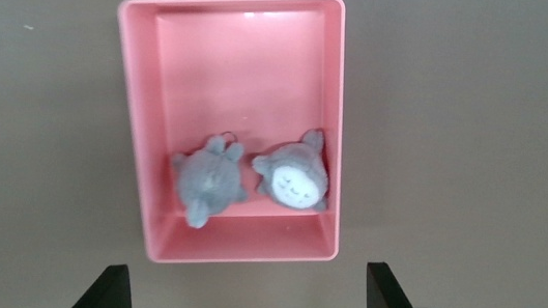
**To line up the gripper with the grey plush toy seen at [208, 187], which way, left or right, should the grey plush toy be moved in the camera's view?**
Right

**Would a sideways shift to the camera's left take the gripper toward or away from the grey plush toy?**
Toward

